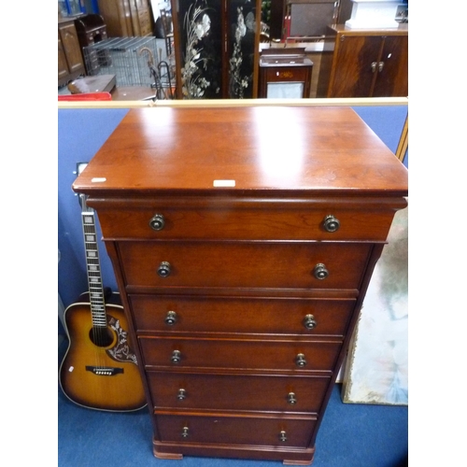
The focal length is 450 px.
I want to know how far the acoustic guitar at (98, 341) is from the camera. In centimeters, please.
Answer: 168.4cm
